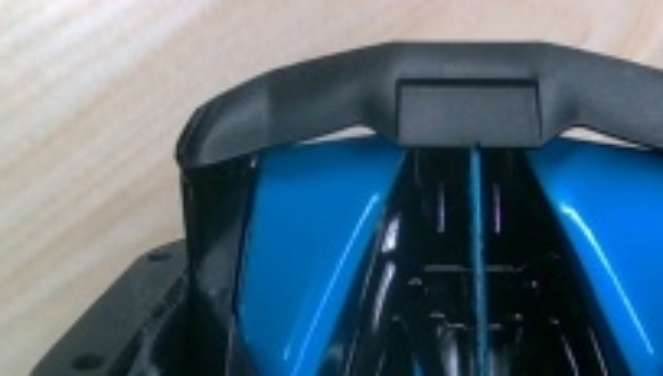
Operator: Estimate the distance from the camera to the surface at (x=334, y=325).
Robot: 7.2 centimeters.
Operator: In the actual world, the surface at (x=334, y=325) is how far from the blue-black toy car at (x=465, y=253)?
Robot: 1.6 centimeters.
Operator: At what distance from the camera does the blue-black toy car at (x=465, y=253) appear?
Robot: 7.5 centimeters.
